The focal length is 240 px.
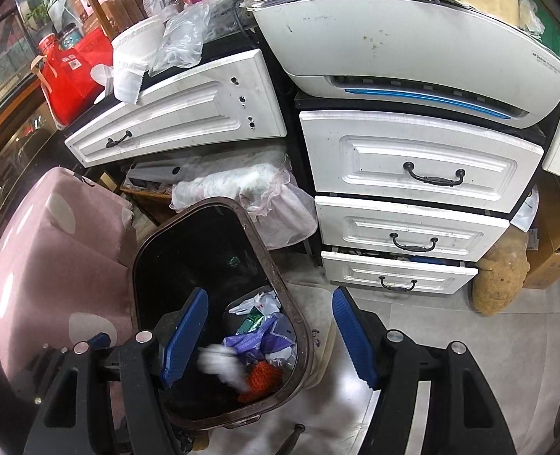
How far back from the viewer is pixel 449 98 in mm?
196

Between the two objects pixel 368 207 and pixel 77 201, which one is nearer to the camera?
pixel 77 201

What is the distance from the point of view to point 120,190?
0.77 m

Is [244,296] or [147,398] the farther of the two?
[244,296]

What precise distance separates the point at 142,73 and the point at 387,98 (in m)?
0.38

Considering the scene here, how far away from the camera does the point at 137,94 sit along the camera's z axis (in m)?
0.31

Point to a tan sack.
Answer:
[499,284]

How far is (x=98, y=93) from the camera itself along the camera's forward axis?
0.42m

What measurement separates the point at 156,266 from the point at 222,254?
126mm

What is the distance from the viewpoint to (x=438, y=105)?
8.50 inches

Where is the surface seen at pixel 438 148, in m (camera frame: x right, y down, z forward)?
(0.236, -0.117, 0.277)

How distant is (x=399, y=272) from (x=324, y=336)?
0.868ft

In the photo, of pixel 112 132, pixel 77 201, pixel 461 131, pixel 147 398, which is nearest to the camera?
pixel 147 398

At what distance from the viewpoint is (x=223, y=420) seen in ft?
0.54

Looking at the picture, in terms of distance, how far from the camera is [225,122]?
34.8 cm

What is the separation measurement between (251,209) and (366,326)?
0.38 meters

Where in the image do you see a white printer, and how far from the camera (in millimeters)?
(404, 51), 162 millimeters

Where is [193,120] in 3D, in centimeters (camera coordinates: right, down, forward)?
(-14.8, -18.5, 35.6)

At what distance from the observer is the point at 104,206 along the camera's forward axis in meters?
0.33
